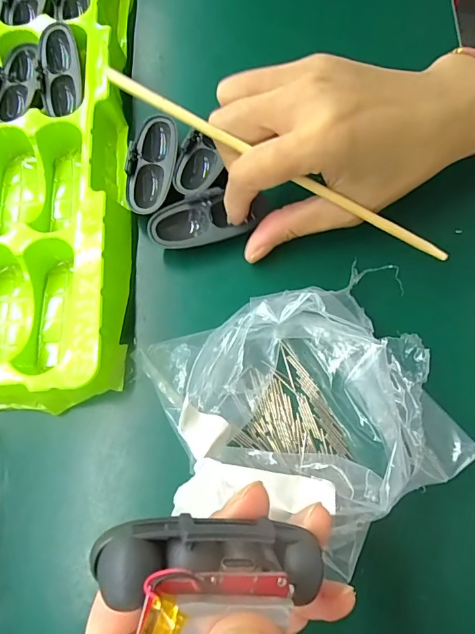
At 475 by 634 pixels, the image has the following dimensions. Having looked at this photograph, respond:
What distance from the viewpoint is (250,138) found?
21.1 cm

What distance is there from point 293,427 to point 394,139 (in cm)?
14.6

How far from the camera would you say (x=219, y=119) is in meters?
0.210

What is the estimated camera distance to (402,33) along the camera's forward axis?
576 mm

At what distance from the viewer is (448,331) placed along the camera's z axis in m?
0.269

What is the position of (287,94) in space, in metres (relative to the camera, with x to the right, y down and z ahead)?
(0.023, -0.101, 0.197)

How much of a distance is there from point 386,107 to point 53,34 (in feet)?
0.702

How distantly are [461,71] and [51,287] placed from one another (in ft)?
0.801

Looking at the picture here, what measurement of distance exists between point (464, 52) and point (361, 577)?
267mm

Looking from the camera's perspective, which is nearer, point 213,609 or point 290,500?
point 213,609

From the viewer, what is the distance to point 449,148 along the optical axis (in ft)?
0.702

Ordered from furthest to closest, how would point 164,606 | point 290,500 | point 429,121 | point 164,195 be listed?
point 164,195 → point 429,121 → point 290,500 → point 164,606

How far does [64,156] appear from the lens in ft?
0.874

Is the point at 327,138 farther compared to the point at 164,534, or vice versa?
the point at 327,138

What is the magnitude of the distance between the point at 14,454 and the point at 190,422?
10.2 cm

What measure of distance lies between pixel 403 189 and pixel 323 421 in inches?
4.93

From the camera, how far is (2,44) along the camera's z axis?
0.276 m

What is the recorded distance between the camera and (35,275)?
23.2cm

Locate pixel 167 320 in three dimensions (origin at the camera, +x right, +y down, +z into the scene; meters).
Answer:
(-0.040, 0.002, 0.246)

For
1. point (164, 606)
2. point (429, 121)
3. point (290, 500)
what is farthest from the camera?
point (429, 121)

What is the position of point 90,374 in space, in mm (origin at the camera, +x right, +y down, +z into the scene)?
(-68, 26, 200)

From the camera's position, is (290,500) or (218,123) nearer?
(290,500)

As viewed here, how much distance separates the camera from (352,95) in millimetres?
192
